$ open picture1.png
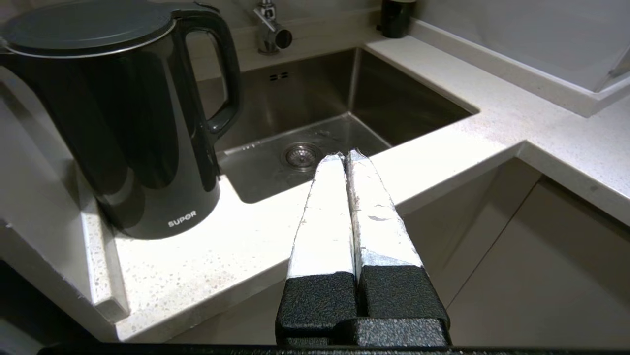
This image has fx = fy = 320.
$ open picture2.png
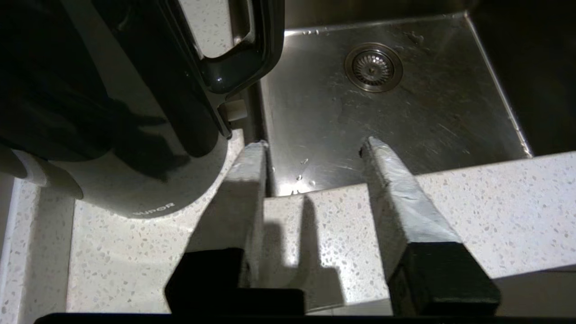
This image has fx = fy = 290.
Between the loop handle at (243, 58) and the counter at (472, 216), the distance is 0.249 m.
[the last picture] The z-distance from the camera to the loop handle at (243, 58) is 0.190 m.
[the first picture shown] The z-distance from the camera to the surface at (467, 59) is 0.750 m.
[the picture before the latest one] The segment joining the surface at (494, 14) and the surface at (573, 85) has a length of 0.218 m.
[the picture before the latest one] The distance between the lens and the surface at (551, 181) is 0.541 m.
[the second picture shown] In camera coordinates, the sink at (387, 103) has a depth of 0.551 m.
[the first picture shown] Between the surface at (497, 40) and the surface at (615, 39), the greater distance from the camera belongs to the surface at (497, 40).
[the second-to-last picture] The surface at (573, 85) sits 0.618 m from the camera.
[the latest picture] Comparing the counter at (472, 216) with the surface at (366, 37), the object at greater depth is the surface at (366, 37).
